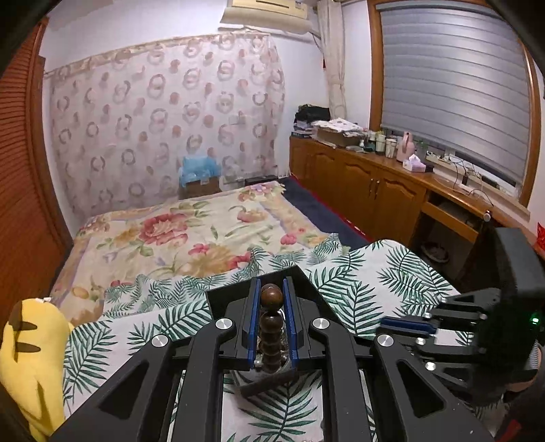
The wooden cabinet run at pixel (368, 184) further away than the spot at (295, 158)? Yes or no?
No.
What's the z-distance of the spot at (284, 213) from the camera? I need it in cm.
111.6 centimetres.
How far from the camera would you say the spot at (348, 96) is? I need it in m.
1.675 metres.
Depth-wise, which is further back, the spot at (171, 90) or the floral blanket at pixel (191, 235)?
The spot at (171, 90).
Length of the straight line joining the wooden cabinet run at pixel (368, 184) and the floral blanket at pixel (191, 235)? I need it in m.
1.225 metres.
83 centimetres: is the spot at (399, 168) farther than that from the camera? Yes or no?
Yes.
